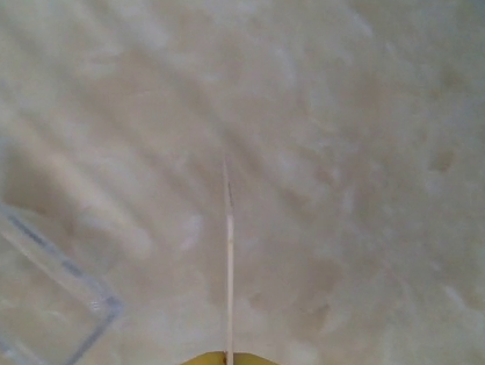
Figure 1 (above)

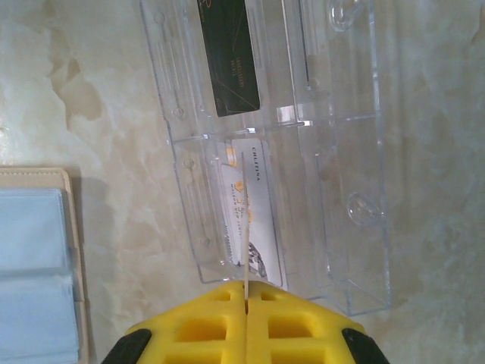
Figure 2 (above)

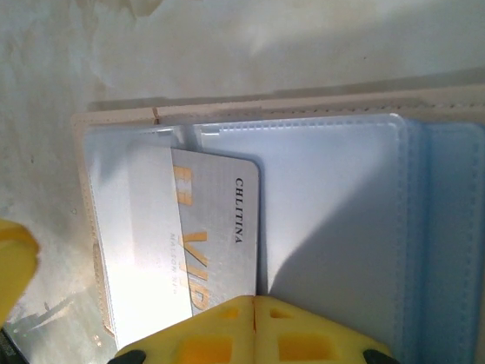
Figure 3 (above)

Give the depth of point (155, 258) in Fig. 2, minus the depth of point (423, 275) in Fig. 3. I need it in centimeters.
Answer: 16.4 cm
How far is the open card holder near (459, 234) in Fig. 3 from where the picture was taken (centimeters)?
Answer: 6.0 cm
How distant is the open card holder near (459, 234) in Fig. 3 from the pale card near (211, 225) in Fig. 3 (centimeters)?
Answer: 6.1 cm
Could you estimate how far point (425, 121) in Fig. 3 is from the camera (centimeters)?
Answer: 6.4 cm
